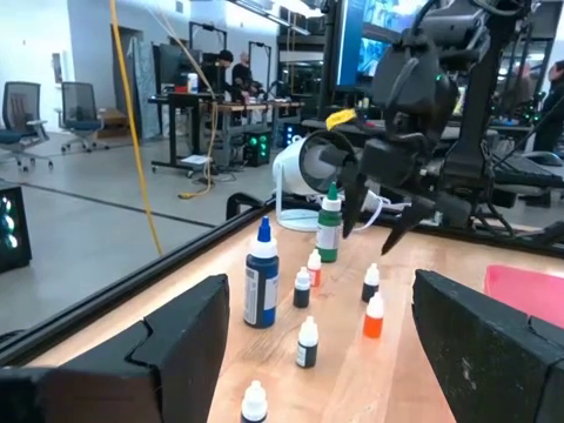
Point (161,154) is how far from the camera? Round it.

About 422 cm

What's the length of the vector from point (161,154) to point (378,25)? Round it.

About 341 cm

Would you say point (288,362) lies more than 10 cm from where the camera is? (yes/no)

Yes

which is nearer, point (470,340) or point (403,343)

Point (470,340)

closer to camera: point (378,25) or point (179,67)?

Point (378,25)

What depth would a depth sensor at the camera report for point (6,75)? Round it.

About 450 cm

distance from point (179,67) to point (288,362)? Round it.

About 365 cm

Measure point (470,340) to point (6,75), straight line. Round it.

About 577 cm

